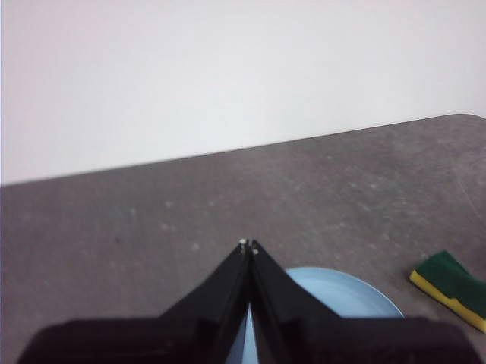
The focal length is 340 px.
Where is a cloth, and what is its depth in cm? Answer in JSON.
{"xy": [455, 283], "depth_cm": 43.4}
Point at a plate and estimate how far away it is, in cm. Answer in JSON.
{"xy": [342, 294], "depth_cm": 45.6}
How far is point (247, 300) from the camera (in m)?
0.116
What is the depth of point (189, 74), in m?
0.728
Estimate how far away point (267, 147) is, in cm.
87.5
